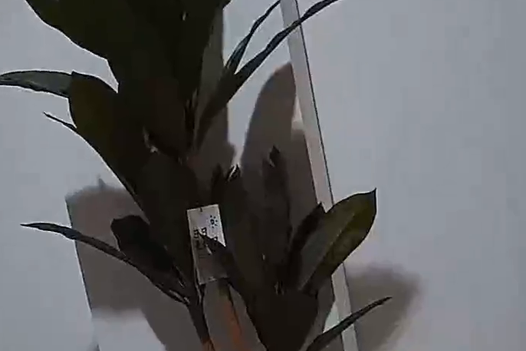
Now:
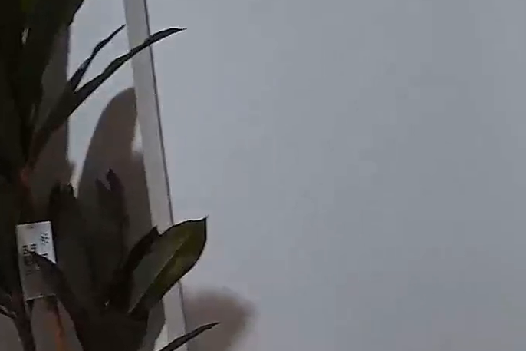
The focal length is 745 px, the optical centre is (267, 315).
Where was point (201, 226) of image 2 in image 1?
[369, 200]
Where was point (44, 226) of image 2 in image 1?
[213, 210]
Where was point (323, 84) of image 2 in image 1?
[481, 45]
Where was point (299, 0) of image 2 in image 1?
out of view
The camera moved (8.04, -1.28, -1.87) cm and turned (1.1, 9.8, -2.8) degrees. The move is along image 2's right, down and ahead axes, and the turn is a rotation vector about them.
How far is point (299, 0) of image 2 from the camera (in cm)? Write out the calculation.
Match in image 1: out of view, so can't triangulate
Depth by eye ≈ 148.0 cm
